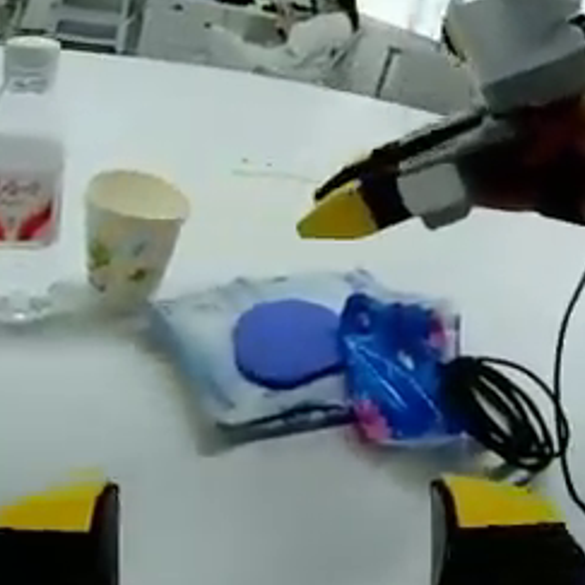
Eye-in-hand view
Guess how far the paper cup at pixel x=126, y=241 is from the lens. It's 30.8 centimetres away.
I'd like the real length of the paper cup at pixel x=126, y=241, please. It's about 9.2 centimetres long.
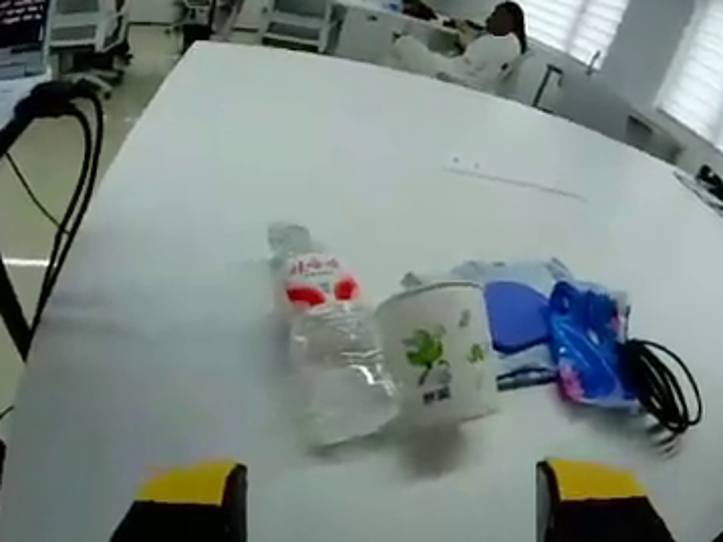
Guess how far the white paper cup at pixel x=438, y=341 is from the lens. It's 24.5 centimetres away.
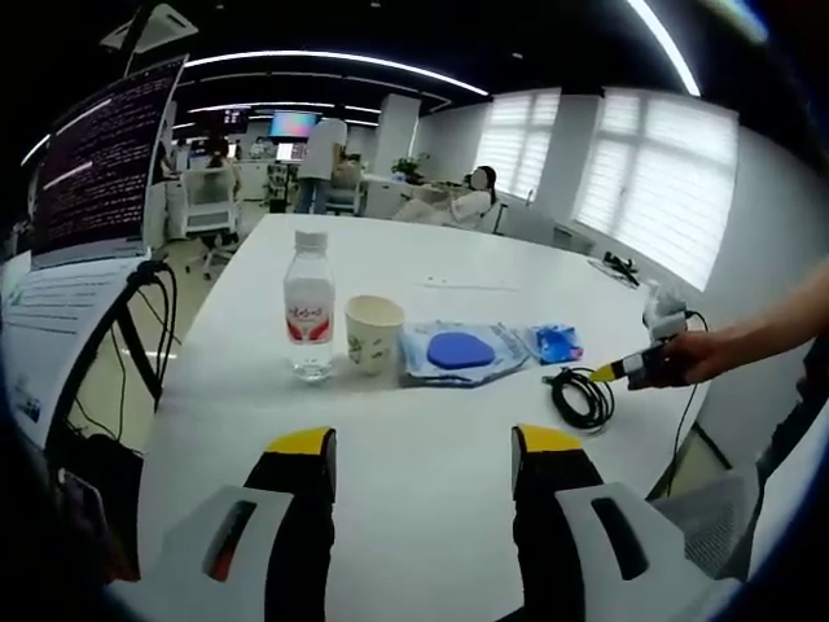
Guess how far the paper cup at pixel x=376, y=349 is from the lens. It's 31.4 centimetres away.
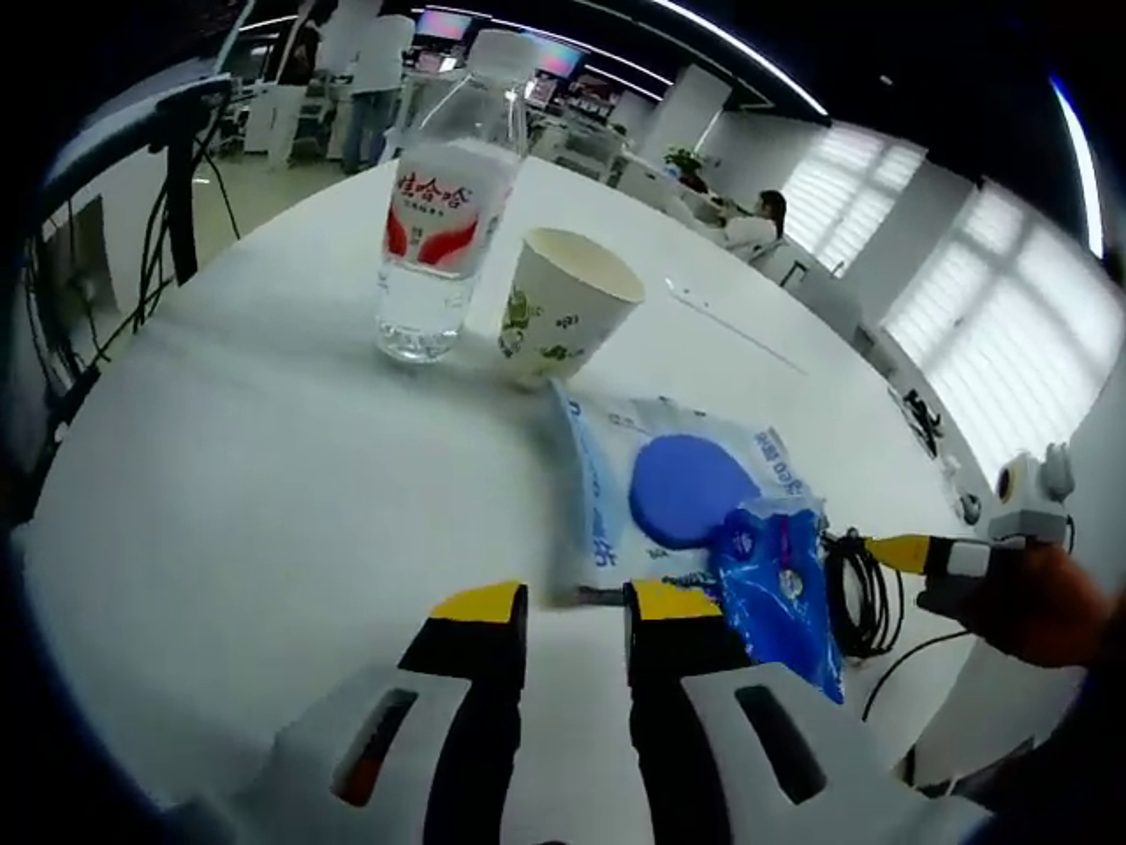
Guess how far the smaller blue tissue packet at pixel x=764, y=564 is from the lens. It's 18.6 centimetres away.
